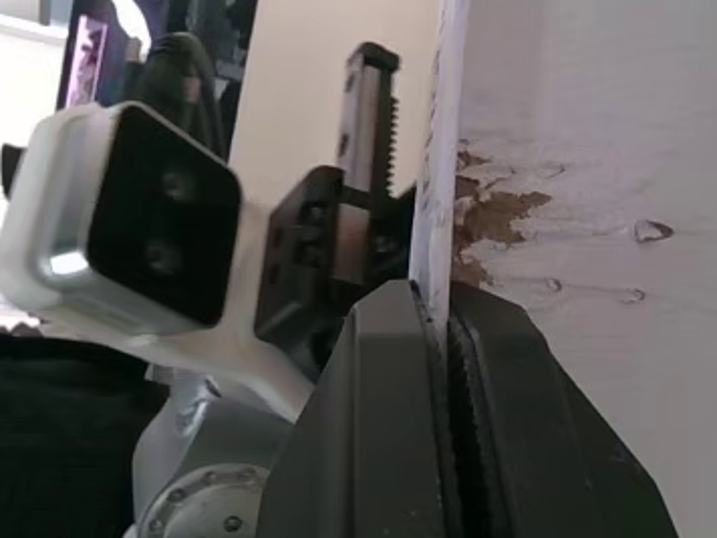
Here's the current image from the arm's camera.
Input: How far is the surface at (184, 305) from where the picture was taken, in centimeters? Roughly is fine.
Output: 16 centimeters.
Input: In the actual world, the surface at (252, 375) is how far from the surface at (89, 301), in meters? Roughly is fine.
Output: 0.04 meters.
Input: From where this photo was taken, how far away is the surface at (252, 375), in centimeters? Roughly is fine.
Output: 18 centimeters.
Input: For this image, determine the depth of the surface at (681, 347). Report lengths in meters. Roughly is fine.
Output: 0.13 meters.
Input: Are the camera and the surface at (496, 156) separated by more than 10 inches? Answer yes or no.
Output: No.
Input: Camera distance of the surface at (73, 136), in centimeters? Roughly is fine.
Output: 16 centimeters.
